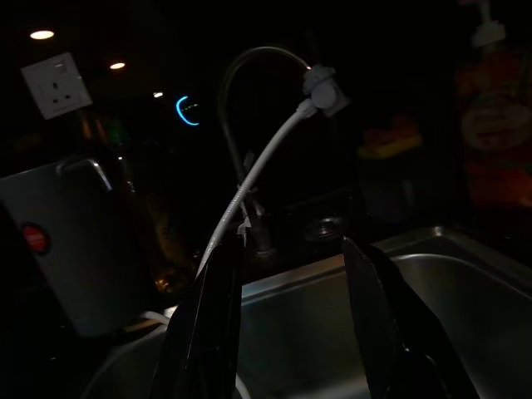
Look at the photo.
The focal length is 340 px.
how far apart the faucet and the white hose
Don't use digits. eleven centimetres
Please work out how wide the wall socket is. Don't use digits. eight centimetres
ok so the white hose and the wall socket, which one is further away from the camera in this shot the wall socket
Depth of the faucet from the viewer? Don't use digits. forty-seven centimetres
